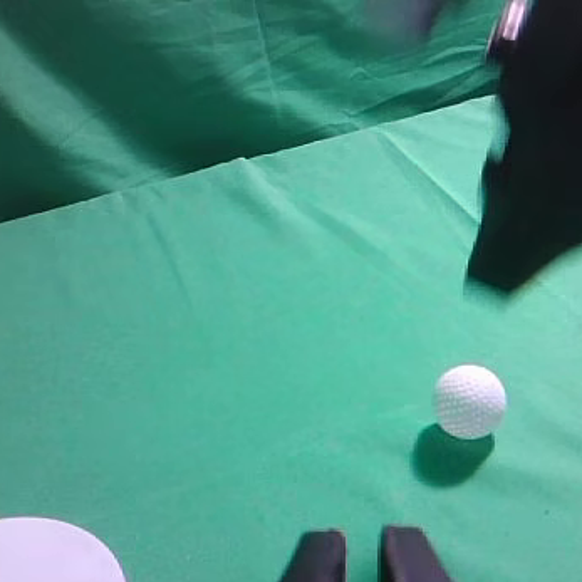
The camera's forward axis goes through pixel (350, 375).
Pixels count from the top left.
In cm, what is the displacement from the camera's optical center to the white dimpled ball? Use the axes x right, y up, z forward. [6.4, -1.2, 43.0]
